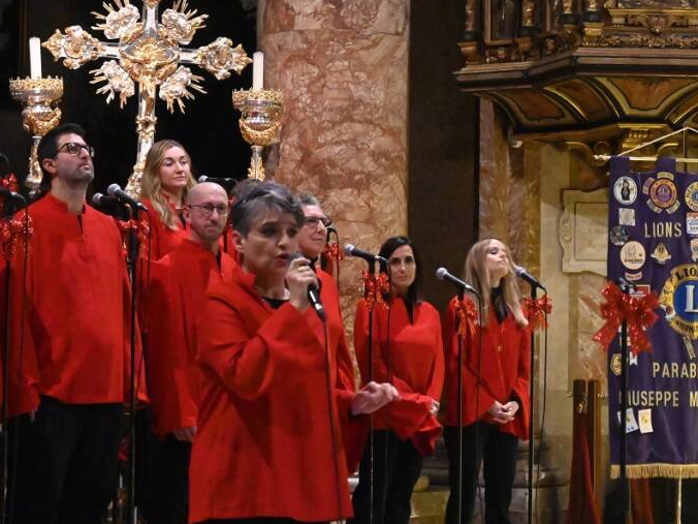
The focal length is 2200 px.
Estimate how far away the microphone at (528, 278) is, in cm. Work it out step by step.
Edges: (514, 267), (545, 291)
Real size across the view ≈ 17.5 cm
Size in the image = √((545 − 514)² + (291 − 267)²) = 39 px
Depth = focal length × real size / size in the image = 2200 × 17.5 / 39 = 987.2 cm
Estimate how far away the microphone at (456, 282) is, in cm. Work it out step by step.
Edges: (435, 270), (478, 293)
Real size across the view ≈ 21.0 cm
Size in the image = √((478 − 435)² + (293 − 270)²) = 49 px
Depth = focal length × real size / size in the image = 2200 × 21.0 / 49 = 942.9 cm
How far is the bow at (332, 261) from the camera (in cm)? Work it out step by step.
Edges: (338, 244), (333, 278)
Real size across the view ≈ 15.2 cm
Size in the image = √((338 − 333)² + (278 − 244)²) = 34 px
Depth = focal length × real size / size in the image = 2200 × 15.2 / 34 = 983.5 cm
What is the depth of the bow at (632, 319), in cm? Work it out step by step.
Edges: (617, 283), (604, 351)
Real size across the view ≈ 18.2 cm
Size in the image = √((617 − 604)² + (351 − 283)²) = 69 px
Depth = focal length × real size / size in the image = 2200 × 18.2 / 69 = 580.3 cm
